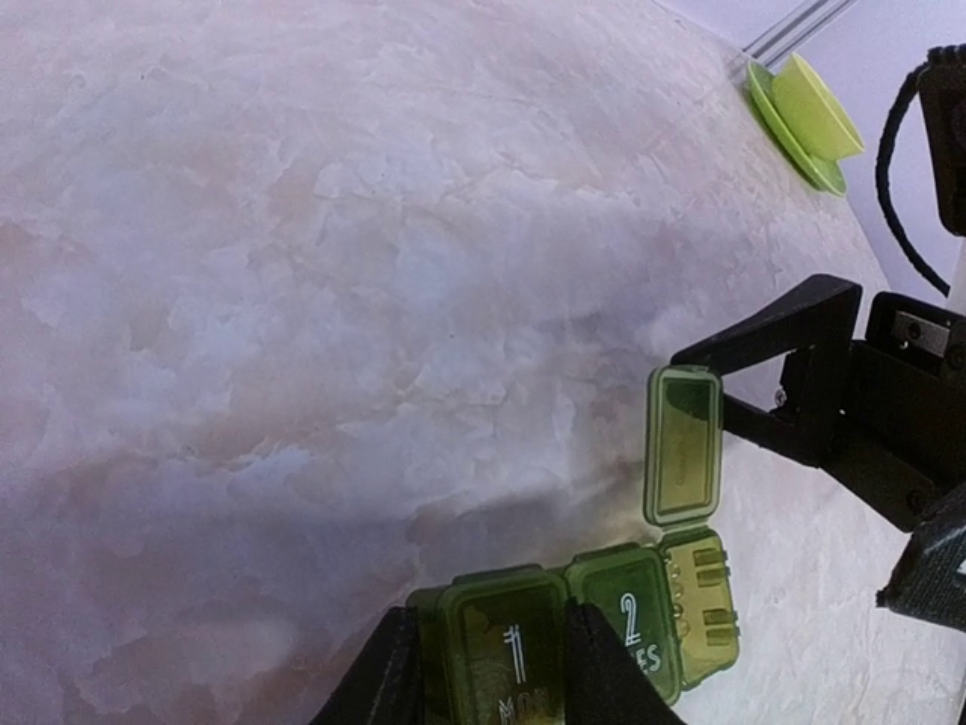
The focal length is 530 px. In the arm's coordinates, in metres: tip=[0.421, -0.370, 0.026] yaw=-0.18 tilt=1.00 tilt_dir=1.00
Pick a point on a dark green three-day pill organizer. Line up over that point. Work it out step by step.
Dark green three-day pill organizer: pixel (491, 627)
Spot straight below the gripper: (491, 627)
Error right in the image: about -0.003 m
Error up in the image: about 0.000 m
Image right, in the arm's axes = (cos(yaw), sin(yaw)) = (cos(-0.18), sin(-0.18)) = (0.984, -0.179)
Image up, in the arm's axes = (-sin(yaw), cos(yaw)) = (0.179, 0.984)
Move = error right * image right + error up * image up = -0.003 * (0.984, -0.179) + 0.000 * (0.179, 0.984) = (-0.003, 0.001) m
New position = tip + move = (0.421, -0.370) + (-0.003, 0.001) = (0.418, -0.369) m
Distance to move = sqrt((-0.003)^2 + 0.001^2) = 0.003 m
Already lined up (within 0.02 m)? 0.003 < 0.02, so yes
